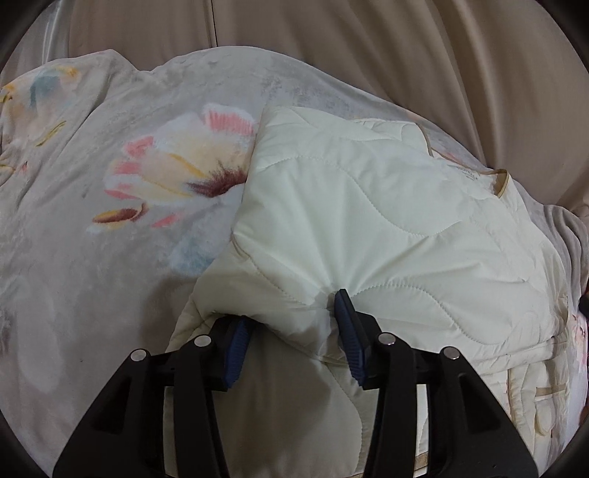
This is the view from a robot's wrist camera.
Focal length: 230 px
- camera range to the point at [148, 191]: 16.5 centimeters
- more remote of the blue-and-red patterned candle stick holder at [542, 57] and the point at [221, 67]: not in the image
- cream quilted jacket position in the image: [387, 228]
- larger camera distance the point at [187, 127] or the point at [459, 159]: the point at [459, 159]
